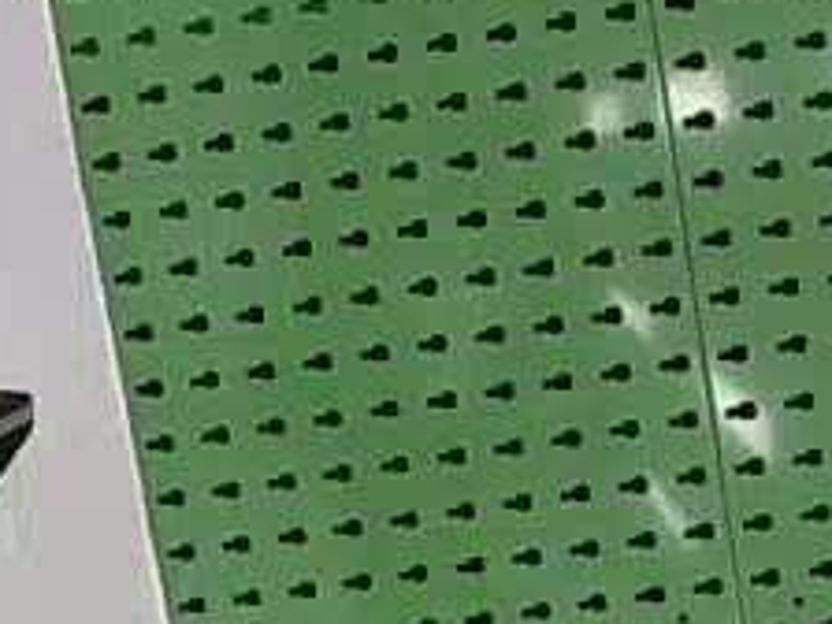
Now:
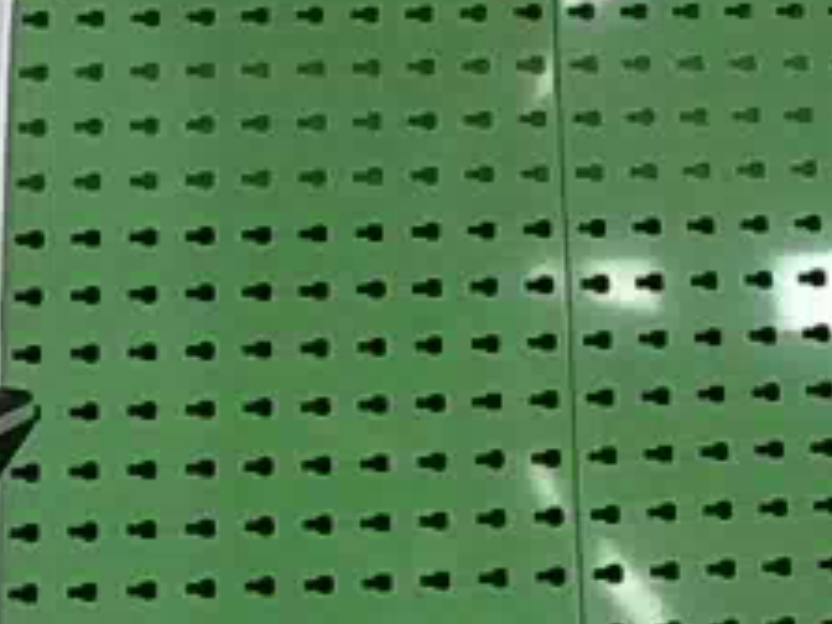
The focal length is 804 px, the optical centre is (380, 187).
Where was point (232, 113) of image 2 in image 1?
out of view
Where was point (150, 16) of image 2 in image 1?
out of view
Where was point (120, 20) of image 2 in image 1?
out of view
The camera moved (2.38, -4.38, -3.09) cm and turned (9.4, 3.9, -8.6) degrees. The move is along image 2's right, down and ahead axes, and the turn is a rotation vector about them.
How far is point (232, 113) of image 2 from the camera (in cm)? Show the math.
Same point in image 1: out of view, so can't triangulate
Depth by eye ≈ 72.4 cm
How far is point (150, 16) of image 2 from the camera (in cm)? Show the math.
Same point in image 1: out of view, so can't triangulate
Depth by eye ≈ 74.9 cm
